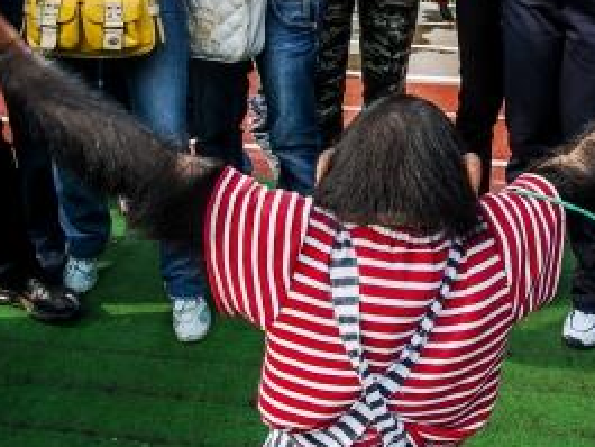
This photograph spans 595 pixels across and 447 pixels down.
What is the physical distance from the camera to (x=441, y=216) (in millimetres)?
1432

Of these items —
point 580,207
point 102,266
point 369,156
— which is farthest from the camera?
point 102,266

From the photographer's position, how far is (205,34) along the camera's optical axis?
9.38 ft

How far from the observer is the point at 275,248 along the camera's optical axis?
4.95ft

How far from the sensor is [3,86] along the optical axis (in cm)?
177

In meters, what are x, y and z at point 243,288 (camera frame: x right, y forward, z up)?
(-0.09, 1.54, -0.11)

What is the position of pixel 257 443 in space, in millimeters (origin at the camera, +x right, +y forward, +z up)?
(-112, 2713, -645)

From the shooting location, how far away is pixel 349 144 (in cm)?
151

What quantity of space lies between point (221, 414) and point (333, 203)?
1519 millimetres

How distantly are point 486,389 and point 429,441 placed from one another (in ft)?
0.44

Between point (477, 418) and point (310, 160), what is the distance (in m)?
1.74

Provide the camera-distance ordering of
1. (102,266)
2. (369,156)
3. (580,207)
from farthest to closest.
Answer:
(102,266) > (580,207) > (369,156)

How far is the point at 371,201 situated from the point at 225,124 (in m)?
1.70

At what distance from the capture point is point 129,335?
3.25 m

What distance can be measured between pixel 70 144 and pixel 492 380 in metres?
0.89

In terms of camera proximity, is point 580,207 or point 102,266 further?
point 102,266

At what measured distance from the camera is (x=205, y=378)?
301 centimetres

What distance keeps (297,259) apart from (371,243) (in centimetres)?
13

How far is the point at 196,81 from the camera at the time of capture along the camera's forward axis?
3.01 meters

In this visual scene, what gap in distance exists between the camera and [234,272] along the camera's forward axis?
1.54 metres

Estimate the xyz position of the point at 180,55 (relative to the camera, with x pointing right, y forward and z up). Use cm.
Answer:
(-37, 285, 55)

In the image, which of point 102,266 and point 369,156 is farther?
point 102,266
